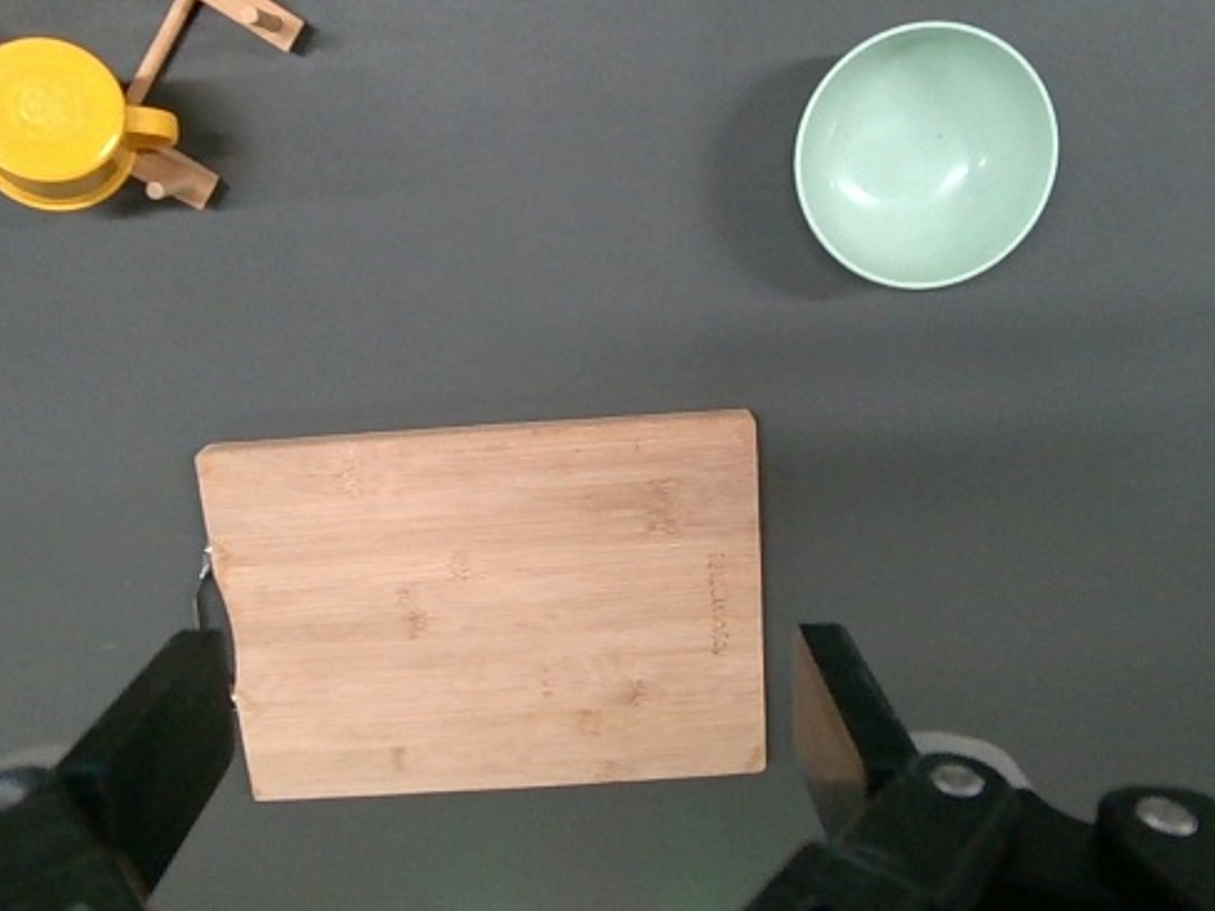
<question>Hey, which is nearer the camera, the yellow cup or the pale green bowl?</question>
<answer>yellow cup</answer>
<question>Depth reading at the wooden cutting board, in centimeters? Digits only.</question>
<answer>58.6</answer>
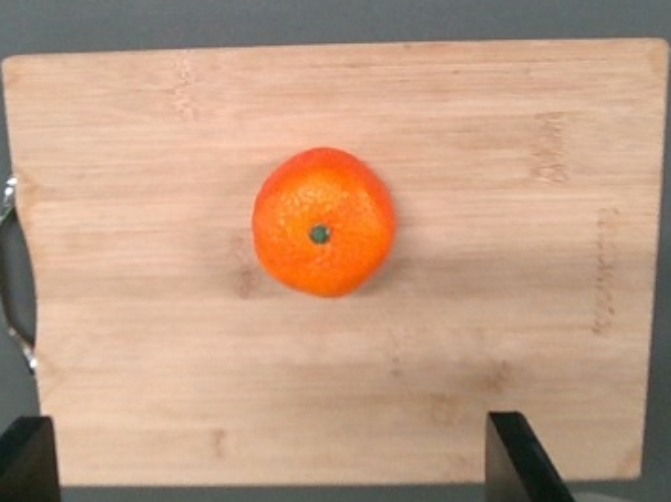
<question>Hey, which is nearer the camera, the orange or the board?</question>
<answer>orange</answer>
